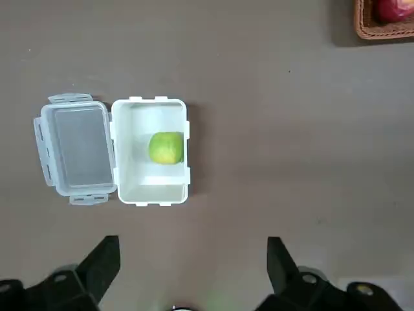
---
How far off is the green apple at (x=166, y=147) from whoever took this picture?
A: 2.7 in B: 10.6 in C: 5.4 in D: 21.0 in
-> D
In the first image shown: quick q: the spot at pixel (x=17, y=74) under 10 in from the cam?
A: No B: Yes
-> A
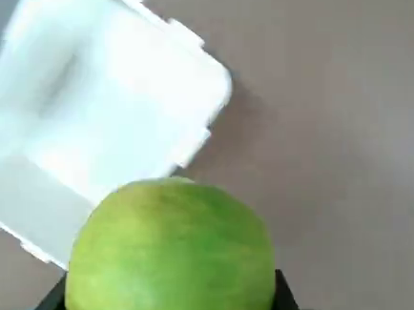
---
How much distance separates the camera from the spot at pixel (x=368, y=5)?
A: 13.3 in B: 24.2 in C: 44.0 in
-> A
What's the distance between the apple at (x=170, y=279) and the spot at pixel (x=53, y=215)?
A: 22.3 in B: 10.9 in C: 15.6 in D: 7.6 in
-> B
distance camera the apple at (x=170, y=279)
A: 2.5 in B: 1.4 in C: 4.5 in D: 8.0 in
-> C
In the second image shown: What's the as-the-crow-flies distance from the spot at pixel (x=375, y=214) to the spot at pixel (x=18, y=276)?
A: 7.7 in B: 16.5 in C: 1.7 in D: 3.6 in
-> B
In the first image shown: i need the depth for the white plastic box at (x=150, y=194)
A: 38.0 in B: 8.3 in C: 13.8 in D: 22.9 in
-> D
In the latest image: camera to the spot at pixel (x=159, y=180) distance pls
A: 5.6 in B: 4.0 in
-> A
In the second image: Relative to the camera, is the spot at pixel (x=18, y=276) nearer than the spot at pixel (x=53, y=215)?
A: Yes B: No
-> B
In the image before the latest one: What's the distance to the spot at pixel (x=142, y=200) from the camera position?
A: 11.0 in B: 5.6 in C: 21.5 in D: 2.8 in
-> C
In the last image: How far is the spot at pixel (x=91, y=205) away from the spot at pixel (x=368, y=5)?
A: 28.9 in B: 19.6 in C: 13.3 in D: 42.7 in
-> C
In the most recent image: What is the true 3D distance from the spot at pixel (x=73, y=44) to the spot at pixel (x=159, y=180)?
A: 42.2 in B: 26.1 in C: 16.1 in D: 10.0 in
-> D
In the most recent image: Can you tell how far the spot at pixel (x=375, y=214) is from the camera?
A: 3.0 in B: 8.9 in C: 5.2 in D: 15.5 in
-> D
